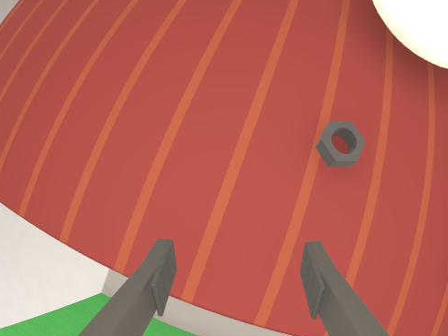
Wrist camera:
how far away is the nut at pixel [349, 138] from the camera in this shot
Use centimeters. Answer: 15.7
The bowl at pixel [443, 7] is how far from the camera in centimeters? Answer: 17.9
Depth of the point at [39, 38] from the viewer in centimeters? Answer: 19.9
What's the depth to the point at [38, 224] in centimeters? Answer: 15.5
In terms of distance to the camera, which is greater: the point at [124, 250] or the point at [170, 105]? Answer: point at [170, 105]
